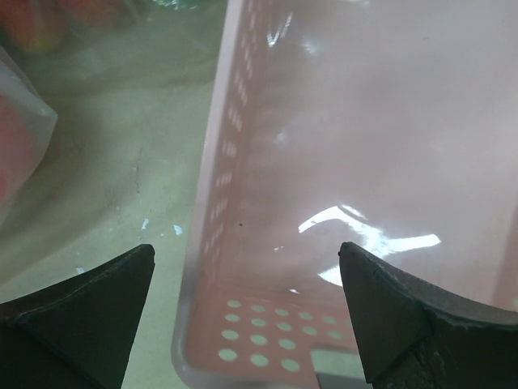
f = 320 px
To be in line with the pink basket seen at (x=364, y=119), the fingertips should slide 7.5 cm right.
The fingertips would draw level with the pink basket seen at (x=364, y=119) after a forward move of 9.3 cm.
